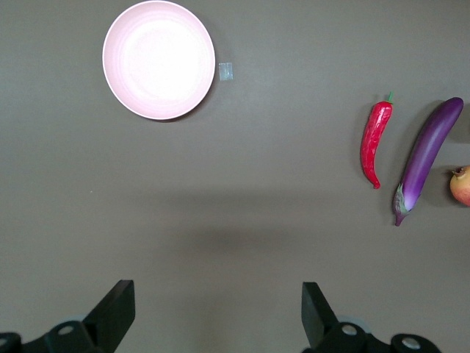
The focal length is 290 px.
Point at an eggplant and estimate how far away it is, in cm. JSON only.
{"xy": [426, 158], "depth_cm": 49.9}
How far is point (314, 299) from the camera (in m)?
0.129
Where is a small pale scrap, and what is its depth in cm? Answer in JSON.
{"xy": [226, 72], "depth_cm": 51.3}
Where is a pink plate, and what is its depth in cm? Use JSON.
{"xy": [158, 59], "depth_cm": 50.3}
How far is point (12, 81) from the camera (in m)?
0.519
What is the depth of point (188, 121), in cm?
52.7
